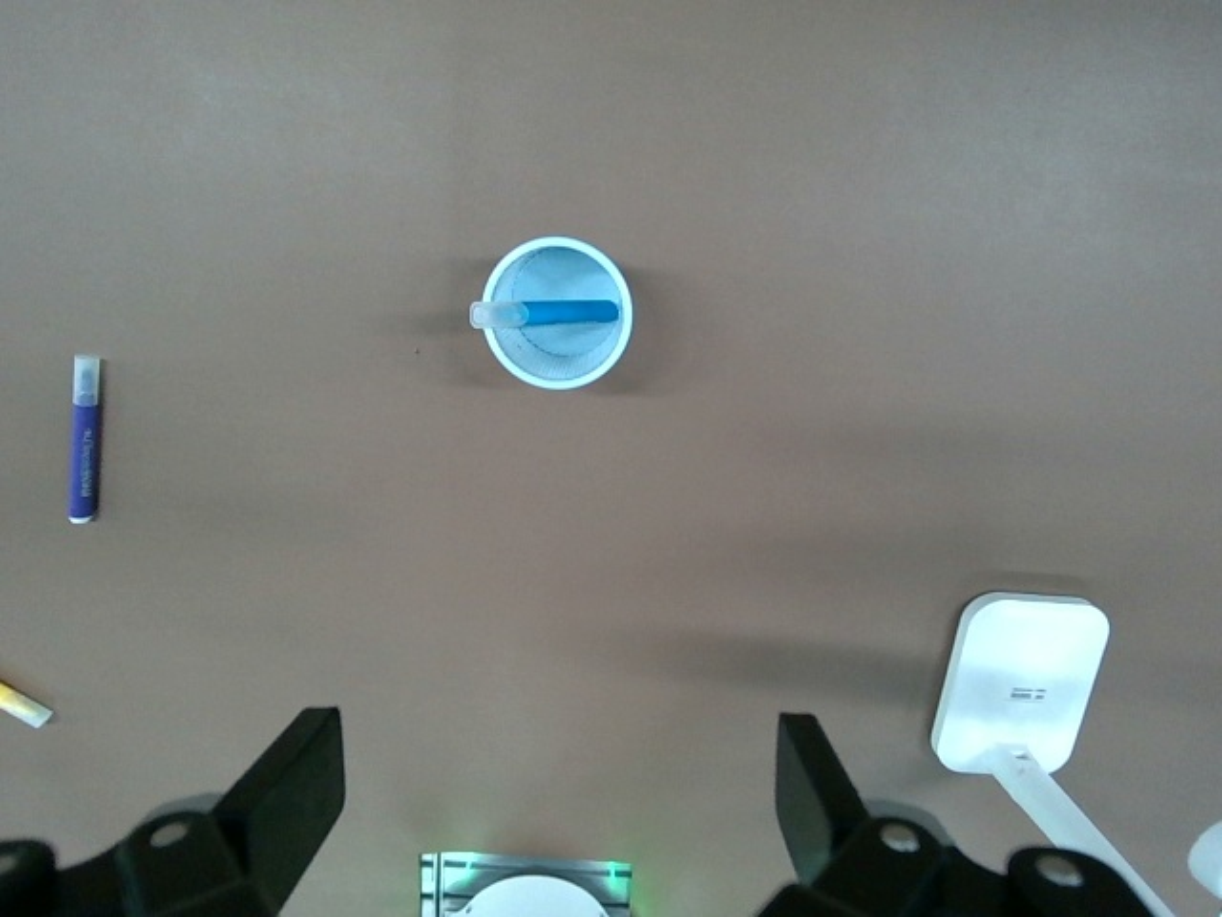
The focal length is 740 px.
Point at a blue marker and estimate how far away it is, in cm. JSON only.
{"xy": [86, 371], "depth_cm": 53.7}
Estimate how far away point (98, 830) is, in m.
0.661
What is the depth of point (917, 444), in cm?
56.8
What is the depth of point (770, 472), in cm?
57.4
